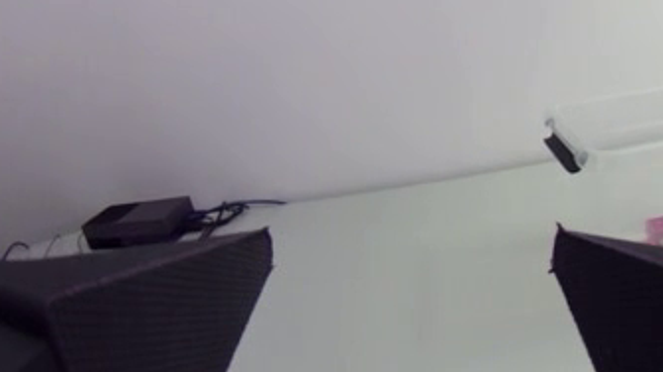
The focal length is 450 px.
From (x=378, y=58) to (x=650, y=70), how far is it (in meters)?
0.507

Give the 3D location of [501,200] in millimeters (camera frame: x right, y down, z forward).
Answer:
(264, 27, 666)

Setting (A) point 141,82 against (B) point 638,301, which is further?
(A) point 141,82

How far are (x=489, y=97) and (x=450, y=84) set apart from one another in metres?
0.074

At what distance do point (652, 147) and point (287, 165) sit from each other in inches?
26.01

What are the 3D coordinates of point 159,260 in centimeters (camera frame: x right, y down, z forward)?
(-2.9, 1.3, 7.1)

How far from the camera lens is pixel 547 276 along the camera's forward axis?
0.458 metres

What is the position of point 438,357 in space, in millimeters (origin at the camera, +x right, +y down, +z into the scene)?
(95, 166, 400)

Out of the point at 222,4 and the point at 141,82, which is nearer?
the point at 222,4

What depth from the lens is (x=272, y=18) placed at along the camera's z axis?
2.460 ft

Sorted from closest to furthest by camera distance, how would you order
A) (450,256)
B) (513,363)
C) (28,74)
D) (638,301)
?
(638,301) → (513,363) → (450,256) → (28,74)

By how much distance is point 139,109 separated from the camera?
872mm

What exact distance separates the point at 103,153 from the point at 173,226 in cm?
28.4

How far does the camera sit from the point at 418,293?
1.656 ft

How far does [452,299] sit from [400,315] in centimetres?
5.9

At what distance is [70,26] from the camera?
2.739ft

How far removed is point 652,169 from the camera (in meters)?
0.287

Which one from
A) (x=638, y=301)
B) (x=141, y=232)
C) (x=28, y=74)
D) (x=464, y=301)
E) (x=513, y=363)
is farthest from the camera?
(x=28, y=74)

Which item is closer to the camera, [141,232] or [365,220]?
[365,220]

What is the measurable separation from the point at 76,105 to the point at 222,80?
39.7cm

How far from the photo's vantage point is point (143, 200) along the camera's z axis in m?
0.930

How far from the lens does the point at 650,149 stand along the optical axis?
27.8 cm

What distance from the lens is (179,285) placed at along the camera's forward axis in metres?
0.074
